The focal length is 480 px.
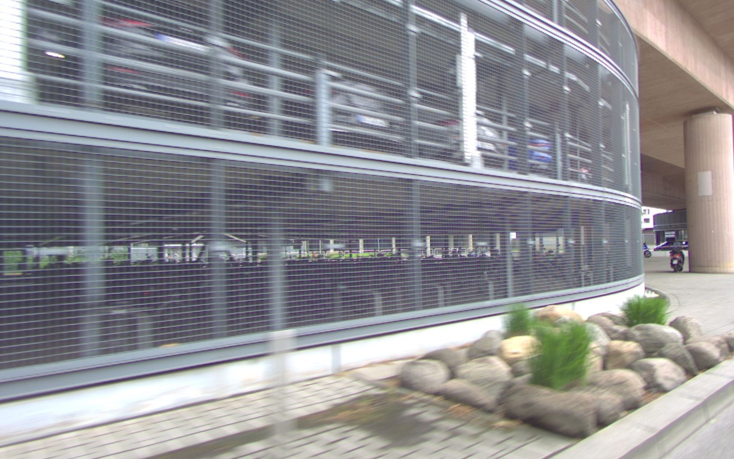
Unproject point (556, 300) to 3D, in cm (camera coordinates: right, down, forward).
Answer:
(310, 111, 780)

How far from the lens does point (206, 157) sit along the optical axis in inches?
177

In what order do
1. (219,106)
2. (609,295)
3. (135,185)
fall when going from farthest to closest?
1. (609,295)
2. (135,185)
3. (219,106)

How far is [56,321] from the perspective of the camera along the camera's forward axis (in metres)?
10.6

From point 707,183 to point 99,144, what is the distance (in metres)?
26.3

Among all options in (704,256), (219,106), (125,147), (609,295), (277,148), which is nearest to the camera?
(125,147)

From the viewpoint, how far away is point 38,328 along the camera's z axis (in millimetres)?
9838

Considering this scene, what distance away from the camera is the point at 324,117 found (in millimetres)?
5238

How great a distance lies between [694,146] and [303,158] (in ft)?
81.6

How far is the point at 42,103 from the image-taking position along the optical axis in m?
3.68

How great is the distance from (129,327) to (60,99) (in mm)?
7111

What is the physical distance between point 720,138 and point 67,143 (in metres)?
26.7

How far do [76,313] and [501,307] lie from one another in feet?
33.5

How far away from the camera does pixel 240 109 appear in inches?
191

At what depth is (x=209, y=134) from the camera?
4289mm

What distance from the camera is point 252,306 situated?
11.1 m

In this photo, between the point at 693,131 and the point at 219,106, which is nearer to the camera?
the point at 219,106

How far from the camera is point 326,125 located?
5.28m

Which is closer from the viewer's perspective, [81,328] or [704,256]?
[81,328]

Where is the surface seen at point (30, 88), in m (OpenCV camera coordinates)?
(-2.40, -0.97, 3.52)

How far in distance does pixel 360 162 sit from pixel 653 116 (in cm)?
2495

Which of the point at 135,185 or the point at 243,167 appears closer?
the point at 243,167

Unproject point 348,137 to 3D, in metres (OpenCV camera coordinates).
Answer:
(-0.23, -1.09, 6.00)
